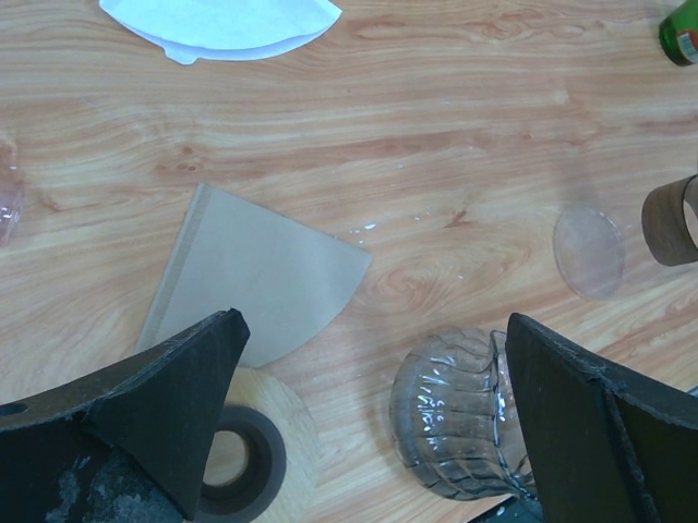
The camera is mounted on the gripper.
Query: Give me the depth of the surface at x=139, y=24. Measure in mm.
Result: 287 millimetres
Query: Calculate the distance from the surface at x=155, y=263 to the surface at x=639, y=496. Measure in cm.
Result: 25.5 centimetres
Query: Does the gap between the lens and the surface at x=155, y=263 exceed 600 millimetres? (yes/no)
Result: No
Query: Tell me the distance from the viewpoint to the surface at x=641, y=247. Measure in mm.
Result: 427 millimetres
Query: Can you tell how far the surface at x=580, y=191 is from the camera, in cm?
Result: 41.1 centimetres
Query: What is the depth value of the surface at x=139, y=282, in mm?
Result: 267 millimetres
